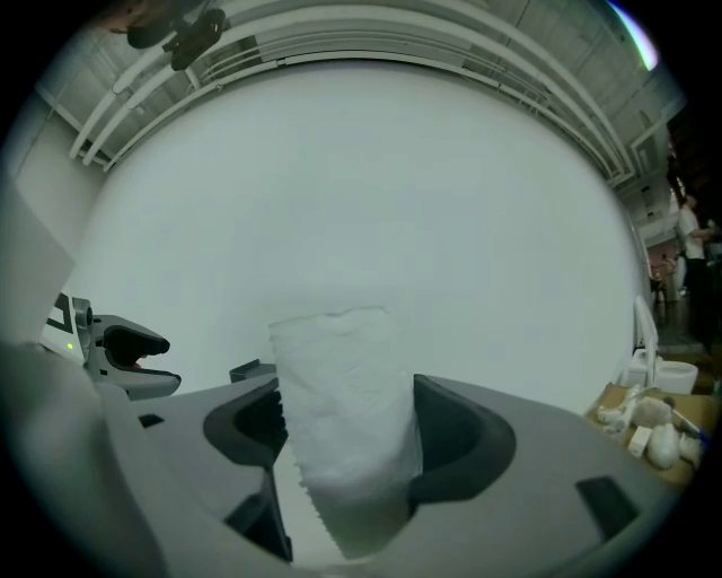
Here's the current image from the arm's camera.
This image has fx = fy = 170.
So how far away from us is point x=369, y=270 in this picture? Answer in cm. 29.3 centimetres
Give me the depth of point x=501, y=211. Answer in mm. 330 millimetres
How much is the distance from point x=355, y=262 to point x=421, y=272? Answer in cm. 11.8 centimetres
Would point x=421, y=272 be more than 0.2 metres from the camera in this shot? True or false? true
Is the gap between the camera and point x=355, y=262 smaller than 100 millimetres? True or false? false
